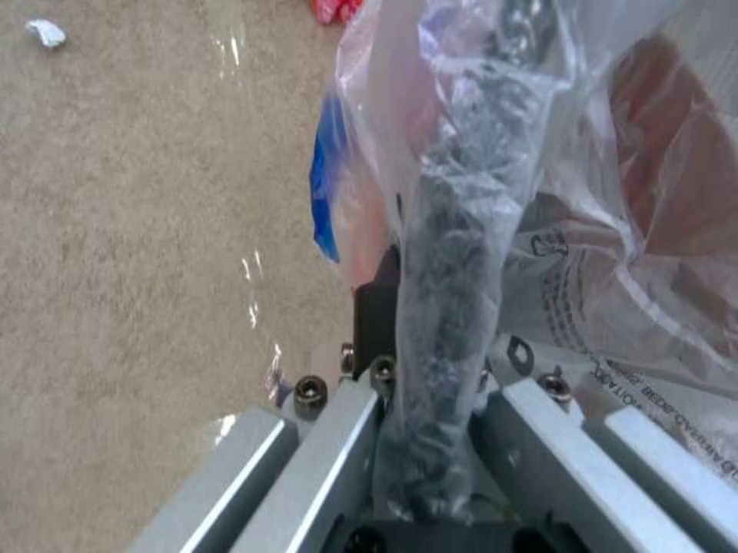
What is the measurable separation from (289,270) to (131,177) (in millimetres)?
198

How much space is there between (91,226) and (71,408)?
14.6 cm

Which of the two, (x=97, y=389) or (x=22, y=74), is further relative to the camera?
(x=22, y=74)

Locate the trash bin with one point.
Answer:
(453,254)

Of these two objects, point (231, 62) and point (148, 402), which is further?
point (231, 62)

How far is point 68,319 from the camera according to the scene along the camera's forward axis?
39.1cm

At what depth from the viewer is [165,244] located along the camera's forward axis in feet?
1.38

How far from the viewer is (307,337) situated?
42.4 centimetres

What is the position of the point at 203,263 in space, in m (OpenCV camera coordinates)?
(-0.186, -0.009, 0.422)

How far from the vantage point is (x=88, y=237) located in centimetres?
40.9

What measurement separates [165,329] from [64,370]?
10.0 cm

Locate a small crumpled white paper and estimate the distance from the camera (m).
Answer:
(45,33), 0.438 m

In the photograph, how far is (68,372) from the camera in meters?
0.38

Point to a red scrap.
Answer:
[334, 10]

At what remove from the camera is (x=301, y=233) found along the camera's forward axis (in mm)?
446

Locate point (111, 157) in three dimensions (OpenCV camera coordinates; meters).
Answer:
(-0.295, -0.100, 0.428)

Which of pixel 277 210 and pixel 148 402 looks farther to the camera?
pixel 277 210

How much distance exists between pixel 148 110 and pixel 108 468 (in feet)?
0.99

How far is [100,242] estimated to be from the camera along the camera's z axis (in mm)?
410

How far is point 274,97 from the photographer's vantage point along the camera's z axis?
472mm
